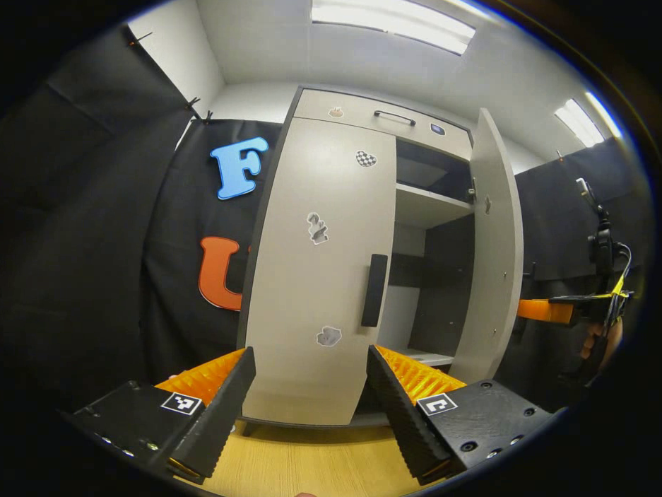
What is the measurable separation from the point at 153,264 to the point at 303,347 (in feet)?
2.251

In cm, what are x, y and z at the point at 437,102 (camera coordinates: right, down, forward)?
(100.6, -151.5, 149.2)

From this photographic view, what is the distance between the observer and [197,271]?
736mm

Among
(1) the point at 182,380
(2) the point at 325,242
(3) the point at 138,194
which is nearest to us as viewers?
(1) the point at 182,380

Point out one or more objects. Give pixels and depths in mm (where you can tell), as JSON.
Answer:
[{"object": "tall grey shoe cabinet", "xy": [320, 276], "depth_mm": 385}, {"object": "pale wooden floor", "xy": [299, 467]}, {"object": "pale shelf", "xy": [427, 205], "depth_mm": 520}, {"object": "thin handle", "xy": [394, 118], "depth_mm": 479}]

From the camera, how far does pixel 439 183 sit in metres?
0.644

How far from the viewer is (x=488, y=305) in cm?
38.0

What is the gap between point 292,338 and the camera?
1.188 feet

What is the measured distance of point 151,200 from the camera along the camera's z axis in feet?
1.972

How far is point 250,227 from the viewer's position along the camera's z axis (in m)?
0.831

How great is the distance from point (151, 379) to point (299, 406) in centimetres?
74.5

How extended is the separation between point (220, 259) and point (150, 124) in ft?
2.162

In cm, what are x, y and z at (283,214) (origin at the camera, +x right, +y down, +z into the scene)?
(-8.3, -6.9, 38.9)

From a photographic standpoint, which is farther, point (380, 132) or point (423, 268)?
point (423, 268)

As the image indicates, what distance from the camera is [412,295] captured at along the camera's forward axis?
0.698m

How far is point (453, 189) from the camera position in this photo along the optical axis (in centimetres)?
56.3

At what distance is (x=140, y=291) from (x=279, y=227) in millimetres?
686

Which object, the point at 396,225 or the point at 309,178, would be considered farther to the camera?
the point at 396,225
